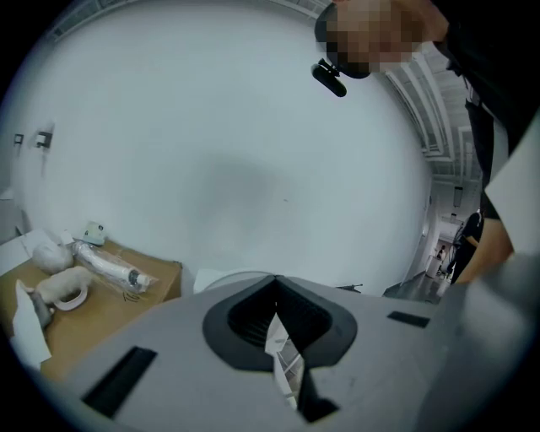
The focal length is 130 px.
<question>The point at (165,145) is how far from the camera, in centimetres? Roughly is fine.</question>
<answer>around 37 centimetres</answer>
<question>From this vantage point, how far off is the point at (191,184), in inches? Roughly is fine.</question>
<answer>around 17 inches</answer>
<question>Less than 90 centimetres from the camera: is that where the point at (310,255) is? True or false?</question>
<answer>true</answer>
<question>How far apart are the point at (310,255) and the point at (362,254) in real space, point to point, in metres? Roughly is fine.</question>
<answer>around 0.51 metres</answer>
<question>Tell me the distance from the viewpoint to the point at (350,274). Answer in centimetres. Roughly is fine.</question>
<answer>around 83 centimetres</answer>
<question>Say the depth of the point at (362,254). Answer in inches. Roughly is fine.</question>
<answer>around 32 inches</answer>
